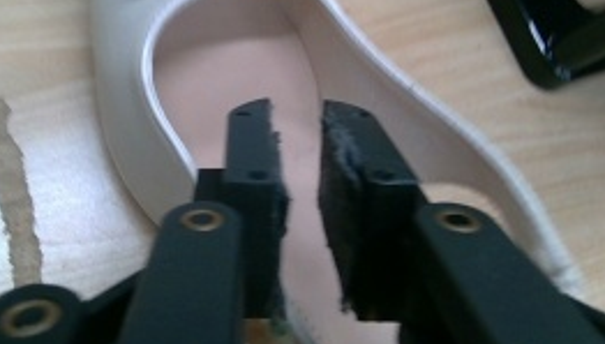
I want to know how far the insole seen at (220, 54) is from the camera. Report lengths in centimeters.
17.8 cm
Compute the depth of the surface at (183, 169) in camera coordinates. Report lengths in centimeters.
11.2 cm
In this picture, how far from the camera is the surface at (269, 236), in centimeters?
8.3 cm
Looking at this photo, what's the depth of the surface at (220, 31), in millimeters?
180 mm
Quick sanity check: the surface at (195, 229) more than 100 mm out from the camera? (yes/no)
No
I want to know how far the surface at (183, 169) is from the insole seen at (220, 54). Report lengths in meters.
0.079 m
